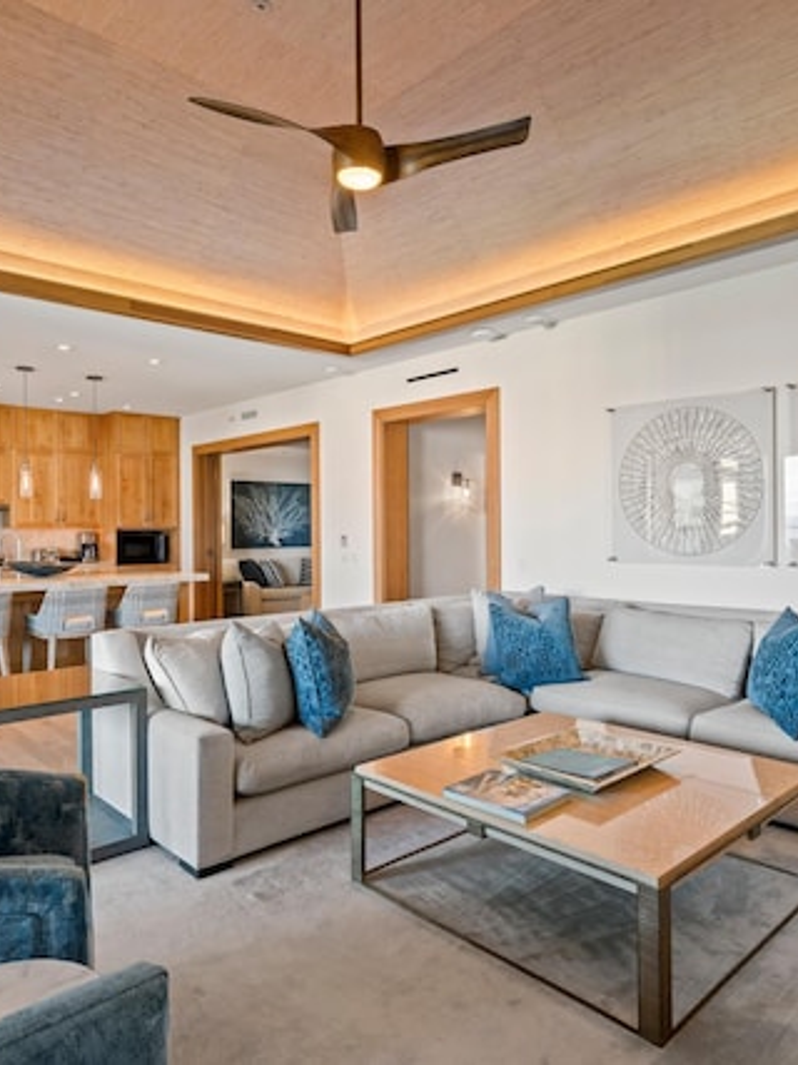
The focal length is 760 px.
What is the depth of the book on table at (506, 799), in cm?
238.1
